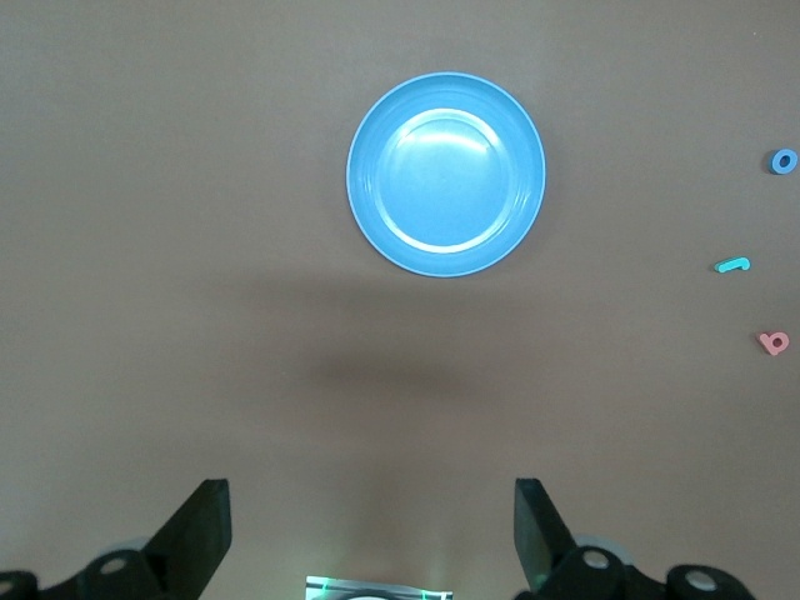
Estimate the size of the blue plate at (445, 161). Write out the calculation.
Physical span ≈ 19.8 cm
Opposite edges: (445, 73), (445, 276)
Span in pixels = 276 - 73 = 203 px
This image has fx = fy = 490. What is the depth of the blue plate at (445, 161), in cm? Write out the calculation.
Depth = focal length * physical span / span in pixels = 490 * 19.8 / 203 = 47.8 cm
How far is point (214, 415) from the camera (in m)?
0.57
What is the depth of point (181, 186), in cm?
50.5
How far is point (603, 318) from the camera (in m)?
0.54
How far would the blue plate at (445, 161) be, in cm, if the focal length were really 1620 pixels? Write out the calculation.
Depth = focal length * physical span / span in pixels = 1620 * 19.8 / 203 = 158.0 cm
